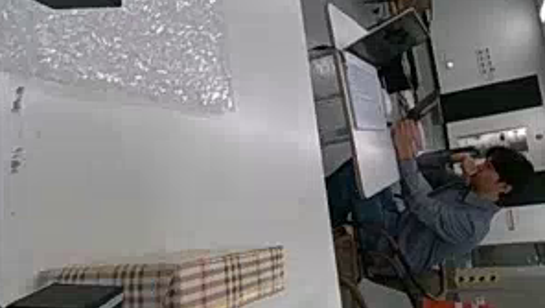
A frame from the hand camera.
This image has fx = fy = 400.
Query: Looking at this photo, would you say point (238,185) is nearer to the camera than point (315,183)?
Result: Yep
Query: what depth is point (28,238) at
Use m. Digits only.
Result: 0.24
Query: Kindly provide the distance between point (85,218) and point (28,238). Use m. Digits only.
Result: 0.04
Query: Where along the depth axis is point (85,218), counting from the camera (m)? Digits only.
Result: 0.27
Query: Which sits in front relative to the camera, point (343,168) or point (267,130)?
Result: point (267,130)
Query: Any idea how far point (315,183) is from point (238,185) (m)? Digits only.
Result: 0.21
